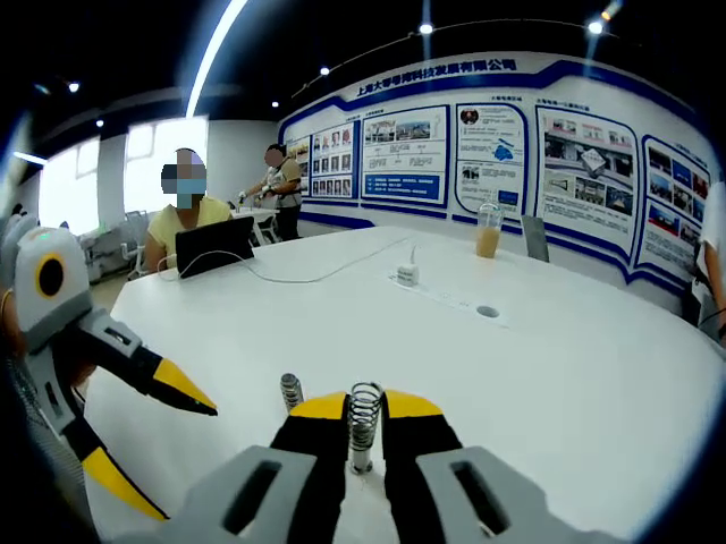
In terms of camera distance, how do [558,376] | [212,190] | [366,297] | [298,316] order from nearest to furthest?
[558,376]
[298,316]
[366,297]
[212,190]

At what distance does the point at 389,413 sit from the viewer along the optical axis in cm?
8.5

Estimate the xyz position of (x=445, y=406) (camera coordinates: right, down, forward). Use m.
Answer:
(0.075, 0.121, 0.198)

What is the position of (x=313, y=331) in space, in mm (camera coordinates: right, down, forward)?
(-72, 70, 314)

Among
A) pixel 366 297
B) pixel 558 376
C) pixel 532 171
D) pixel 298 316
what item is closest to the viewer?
pixel 558 376

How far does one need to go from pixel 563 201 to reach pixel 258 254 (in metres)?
2.064

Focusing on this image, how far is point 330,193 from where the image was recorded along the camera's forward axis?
330.6 cm

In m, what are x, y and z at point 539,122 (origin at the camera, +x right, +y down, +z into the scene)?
(1.398, -1.278, 1.230)

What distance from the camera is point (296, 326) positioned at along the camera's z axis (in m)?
0.321

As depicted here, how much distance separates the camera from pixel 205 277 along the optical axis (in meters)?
0.487

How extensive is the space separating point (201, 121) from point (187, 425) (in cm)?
505.3

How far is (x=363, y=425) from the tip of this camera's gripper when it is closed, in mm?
23

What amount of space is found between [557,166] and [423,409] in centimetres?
211.9

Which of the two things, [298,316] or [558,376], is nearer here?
[558,376]

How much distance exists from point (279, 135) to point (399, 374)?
519.3 centimetres

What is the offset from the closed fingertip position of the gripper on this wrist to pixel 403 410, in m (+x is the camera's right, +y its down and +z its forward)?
(0.011, -0.009, -0.040)

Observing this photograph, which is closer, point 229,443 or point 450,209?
point 229,443

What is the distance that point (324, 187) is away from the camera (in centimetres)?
337.4

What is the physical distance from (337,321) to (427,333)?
0.129 meters

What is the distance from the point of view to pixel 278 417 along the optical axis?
0.584 ft

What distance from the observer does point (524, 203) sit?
159.0 centimetres

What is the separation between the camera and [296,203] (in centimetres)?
232.9

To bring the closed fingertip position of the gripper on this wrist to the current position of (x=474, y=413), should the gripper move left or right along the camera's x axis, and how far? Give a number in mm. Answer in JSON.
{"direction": "right", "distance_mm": 99}

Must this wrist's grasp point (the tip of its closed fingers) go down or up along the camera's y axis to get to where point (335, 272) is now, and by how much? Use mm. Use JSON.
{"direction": "up", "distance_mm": 79}

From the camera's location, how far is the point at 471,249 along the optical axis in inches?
31.84

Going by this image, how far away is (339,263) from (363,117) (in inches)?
108.60
